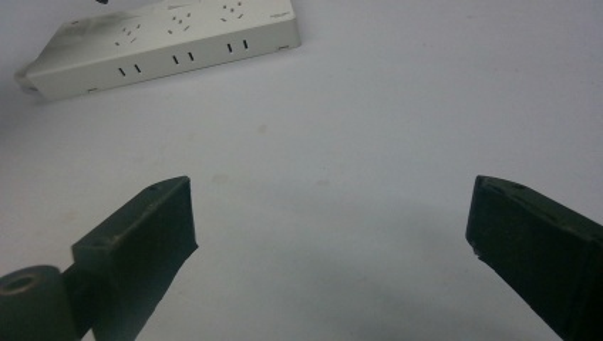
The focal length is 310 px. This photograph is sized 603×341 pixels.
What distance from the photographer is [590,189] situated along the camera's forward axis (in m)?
0.140

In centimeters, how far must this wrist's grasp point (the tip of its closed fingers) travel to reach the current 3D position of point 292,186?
5.6

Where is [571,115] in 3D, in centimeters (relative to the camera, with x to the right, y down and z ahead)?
(14.8, -3.0, 16.8)

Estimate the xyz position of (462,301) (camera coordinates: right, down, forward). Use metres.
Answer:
(0.063, 0.051, 0.119)

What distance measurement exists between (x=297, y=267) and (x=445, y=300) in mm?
61

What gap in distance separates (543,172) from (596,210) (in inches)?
0.98

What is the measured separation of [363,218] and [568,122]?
4.94 inches

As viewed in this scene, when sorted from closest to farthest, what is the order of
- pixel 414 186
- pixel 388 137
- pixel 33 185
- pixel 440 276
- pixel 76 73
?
pixel 440 276, pixel 414 186, pixel 388 137, pixel 33 185, pixel 76 73

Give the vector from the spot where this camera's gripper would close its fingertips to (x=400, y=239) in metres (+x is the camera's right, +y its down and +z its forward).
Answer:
(0.036, 0.025, 0.027)

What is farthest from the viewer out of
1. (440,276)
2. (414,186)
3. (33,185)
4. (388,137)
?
(33,185)

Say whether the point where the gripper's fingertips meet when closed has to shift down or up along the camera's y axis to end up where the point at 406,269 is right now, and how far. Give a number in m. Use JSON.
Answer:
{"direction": "down", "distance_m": 0.035}

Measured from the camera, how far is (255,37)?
0.800 feet

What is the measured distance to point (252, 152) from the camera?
0.188 metres

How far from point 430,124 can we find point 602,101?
3.67 inches

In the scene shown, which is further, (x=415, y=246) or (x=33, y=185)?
(x=33, y=185)

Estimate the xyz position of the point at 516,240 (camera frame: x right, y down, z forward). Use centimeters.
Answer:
(5.3, 1.7, 7.5)

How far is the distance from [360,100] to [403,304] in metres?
0.128

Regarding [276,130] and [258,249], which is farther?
[276,130]

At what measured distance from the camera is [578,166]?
14.8cm

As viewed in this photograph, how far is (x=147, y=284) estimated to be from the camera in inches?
2.75

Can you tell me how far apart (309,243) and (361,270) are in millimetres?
27

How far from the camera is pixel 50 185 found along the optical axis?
196 millimetres

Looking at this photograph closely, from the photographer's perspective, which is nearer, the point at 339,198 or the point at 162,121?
the point at 339,198

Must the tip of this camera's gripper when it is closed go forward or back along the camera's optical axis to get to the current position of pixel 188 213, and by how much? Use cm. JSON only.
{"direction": "back", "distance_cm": 2.5}

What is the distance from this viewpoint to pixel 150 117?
0.227 metres

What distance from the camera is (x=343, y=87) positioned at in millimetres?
214

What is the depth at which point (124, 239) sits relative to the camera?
6.2 centimetres
